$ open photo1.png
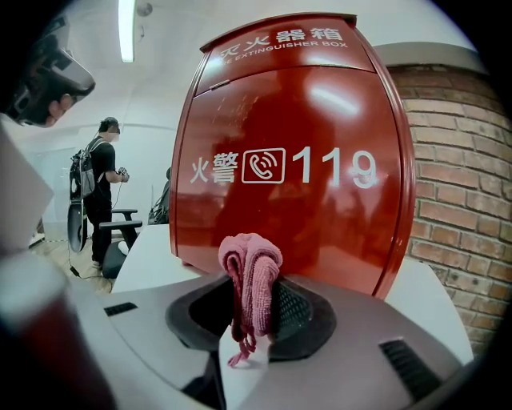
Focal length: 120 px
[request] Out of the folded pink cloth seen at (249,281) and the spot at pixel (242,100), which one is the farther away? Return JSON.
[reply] {"result": "spot at pixel (242,100)"}
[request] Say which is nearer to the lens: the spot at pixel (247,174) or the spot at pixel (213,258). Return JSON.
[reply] {"result": "spot at pixel (247,174)"}
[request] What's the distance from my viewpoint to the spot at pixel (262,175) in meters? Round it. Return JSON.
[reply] {"result_m": 0.12}
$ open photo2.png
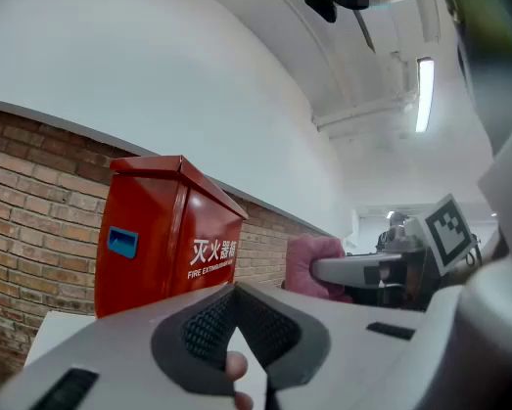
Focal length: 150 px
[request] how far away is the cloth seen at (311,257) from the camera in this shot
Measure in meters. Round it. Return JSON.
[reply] {"result_m": 0.17}
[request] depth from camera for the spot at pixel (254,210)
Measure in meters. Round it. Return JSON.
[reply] {"result_m": 1.04}
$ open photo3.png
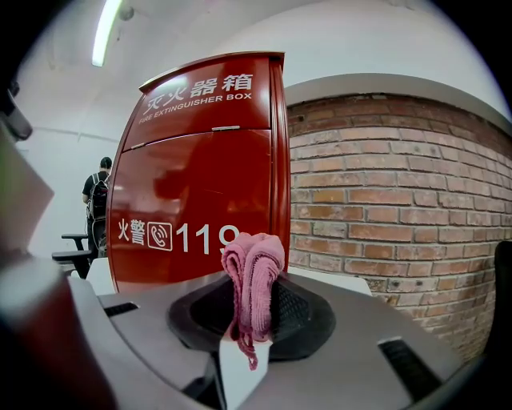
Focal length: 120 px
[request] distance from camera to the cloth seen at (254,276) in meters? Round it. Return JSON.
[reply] {"result_m": 0.09}
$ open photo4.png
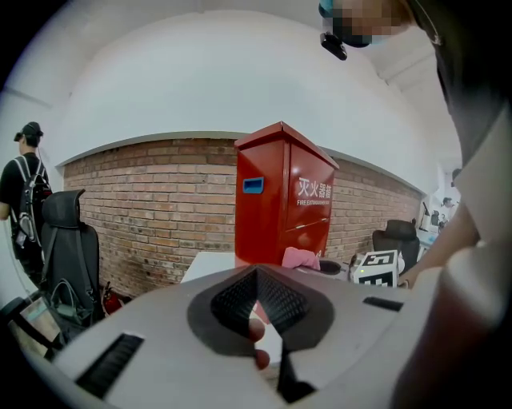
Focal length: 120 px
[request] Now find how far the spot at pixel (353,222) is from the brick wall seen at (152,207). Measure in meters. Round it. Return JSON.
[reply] {"result_m": 1.53}
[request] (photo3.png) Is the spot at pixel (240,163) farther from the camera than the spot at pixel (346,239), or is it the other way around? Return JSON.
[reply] {"result": "spot at pixel (346,239)"}
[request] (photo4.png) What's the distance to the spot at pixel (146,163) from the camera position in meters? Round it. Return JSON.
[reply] {"result_m": 0.61}
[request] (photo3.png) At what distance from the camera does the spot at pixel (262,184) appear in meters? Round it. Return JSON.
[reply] {"result_m": 0.13}
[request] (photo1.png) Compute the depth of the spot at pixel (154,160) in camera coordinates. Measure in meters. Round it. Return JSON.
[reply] {"result_m": 1.77}
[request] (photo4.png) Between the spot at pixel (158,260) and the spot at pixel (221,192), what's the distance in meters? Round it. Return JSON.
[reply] {"result_m": 0.69}
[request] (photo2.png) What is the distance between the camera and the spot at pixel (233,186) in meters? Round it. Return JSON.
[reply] {"result_m": 0.72}
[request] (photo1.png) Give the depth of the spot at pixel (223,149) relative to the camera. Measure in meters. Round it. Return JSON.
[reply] {"result_m": 0.14}
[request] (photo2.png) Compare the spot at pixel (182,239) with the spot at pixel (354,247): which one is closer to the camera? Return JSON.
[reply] {"result": "spot at pixel (182,239)"}
